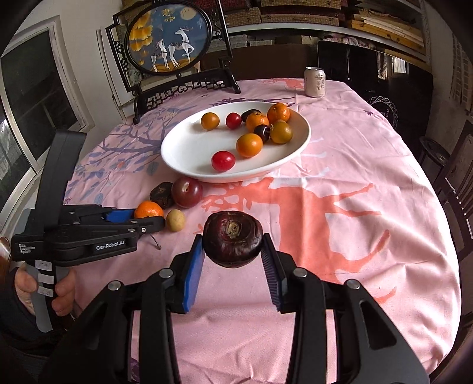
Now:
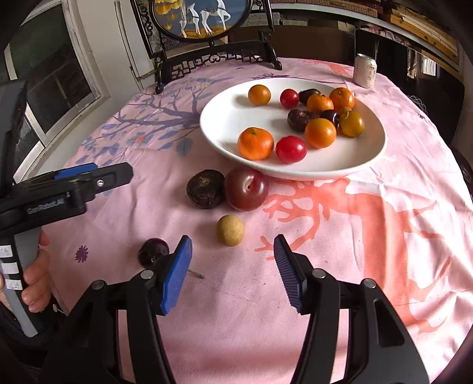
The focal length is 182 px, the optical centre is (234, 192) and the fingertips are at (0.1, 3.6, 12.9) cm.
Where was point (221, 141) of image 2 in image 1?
[175, 161]
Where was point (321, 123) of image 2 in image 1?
[248, 137]
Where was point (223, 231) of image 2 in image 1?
[169, 221]
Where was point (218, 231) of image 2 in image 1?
[167, 222]
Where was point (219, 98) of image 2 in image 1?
[177, 127]
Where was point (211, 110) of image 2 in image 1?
[170, 138]
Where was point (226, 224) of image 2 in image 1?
[171, 215]
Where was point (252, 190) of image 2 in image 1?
[189, 192]
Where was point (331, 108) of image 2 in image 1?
[263, 123]
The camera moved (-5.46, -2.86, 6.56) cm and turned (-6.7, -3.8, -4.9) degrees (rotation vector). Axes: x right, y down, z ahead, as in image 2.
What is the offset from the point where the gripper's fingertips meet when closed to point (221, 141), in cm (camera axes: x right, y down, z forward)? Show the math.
Same point in image 1: (175, 161)
Lens distortion: too large to triangulate
Estimated depth: about 21.6 cm
Right of the camera: about -1.5 cm
Down from the camera: about -6.3 cm
Offset = (right, down, depth) - fingertips = (-1.5, -6.3, 21.6) - (0.1, 3.6, 12.9) = (-1.6, -9.9, 8.7) cm
Would closing now pinch that exact spot? no
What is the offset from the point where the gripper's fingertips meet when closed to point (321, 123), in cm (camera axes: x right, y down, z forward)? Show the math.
Same point in image 1: (248, 137)
Lens distortion: too large to triangulate
Estimated depth: about 17.8 cm
Right of the camera: about 9.9 cm
Down from the camera: about -7.9 cm
Offset = (right, down, depth) - fingertips = (9.9, -7.9, 17.8) - (0.1, 3.6, 12.9) = (9.8, -11.5, 4.9) cm
Would closing now pinch that exact spot? no
